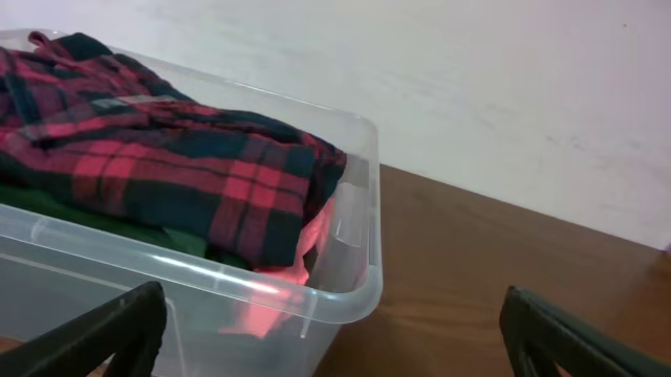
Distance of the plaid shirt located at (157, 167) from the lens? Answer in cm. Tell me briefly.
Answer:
Maybe 19.4 cm.
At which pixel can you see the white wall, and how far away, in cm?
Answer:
(473, 85), 54.9 cm
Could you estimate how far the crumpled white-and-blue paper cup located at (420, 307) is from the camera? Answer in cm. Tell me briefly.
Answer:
I can't spot any crumpled white-and-blue paper cup.
